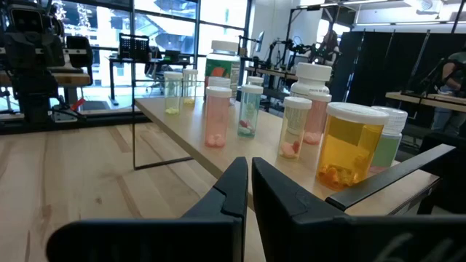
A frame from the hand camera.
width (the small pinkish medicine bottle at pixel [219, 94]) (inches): 0.9
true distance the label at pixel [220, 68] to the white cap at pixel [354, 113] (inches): 11.1
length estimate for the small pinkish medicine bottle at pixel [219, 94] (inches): 2.4
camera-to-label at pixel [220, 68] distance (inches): 16.2
